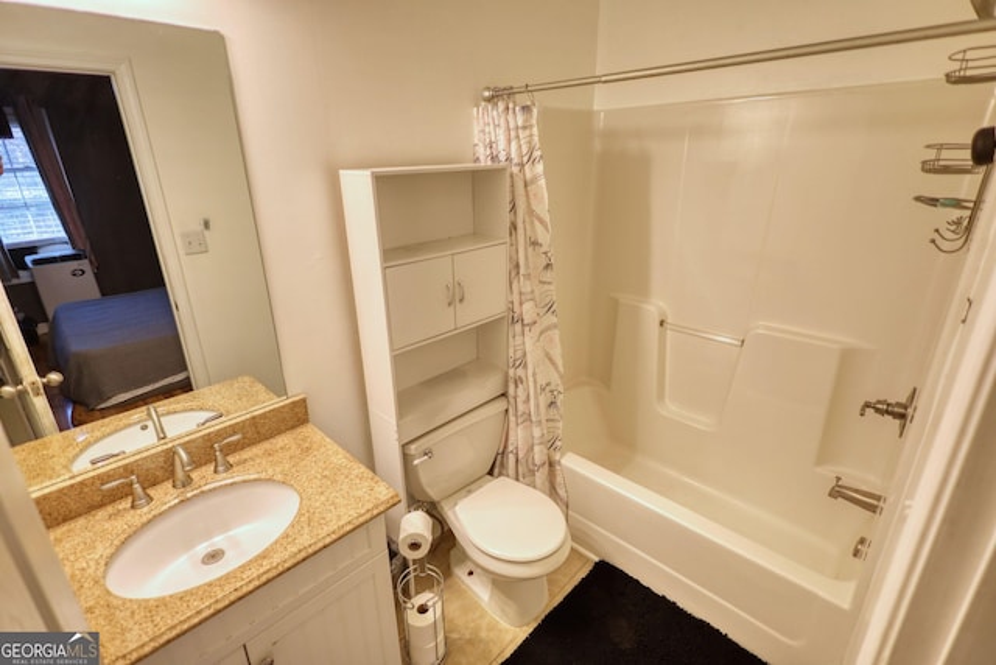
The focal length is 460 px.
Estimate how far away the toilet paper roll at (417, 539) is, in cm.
144.1
